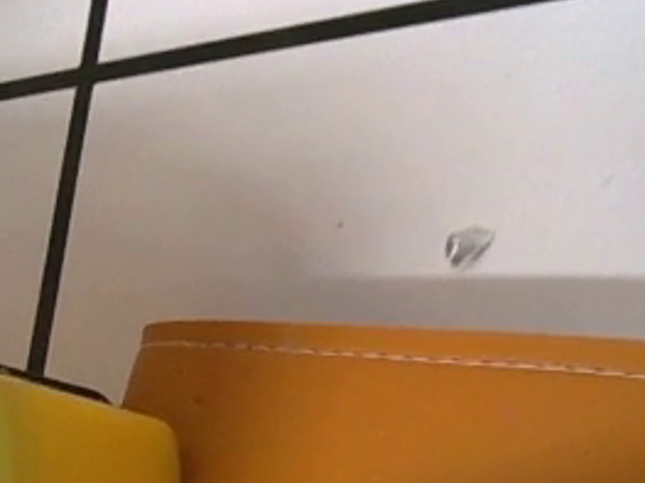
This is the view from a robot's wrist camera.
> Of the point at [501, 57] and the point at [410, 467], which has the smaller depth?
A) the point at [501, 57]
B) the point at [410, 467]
B
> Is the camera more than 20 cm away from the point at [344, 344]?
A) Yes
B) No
B
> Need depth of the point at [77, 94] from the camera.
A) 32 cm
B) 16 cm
B
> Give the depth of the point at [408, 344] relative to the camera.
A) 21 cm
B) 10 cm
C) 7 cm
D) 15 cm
B
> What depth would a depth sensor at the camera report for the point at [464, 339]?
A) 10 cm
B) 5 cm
A
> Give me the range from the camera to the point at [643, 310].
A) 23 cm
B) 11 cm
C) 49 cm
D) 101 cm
B
